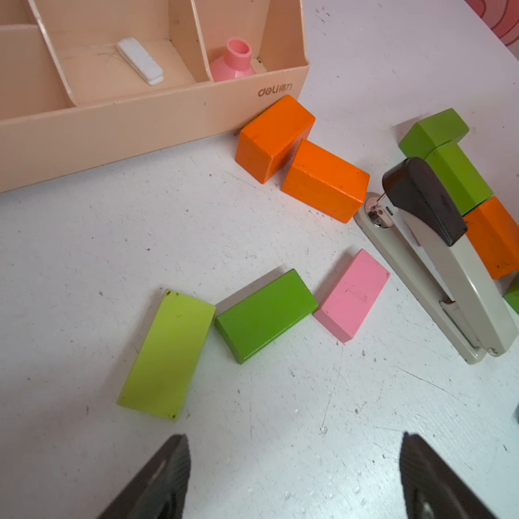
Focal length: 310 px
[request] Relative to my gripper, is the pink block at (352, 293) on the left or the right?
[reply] Right!
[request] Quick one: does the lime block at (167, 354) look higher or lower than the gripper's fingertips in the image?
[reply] In the image, the lime block at (167, 354) appears higher than the gripper's fingertips.
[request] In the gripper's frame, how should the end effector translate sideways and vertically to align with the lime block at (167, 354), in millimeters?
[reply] Move the gripper 65 mm to the left and 20 mm down.
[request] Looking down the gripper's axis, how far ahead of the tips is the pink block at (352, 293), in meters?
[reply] Still 0.123 m.
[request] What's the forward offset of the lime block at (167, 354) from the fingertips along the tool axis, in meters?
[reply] Around 0.067 m to go.
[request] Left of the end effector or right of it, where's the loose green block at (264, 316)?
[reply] From what I can see, left.
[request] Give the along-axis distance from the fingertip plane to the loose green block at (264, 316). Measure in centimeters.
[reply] Approximately 9.5 cm.
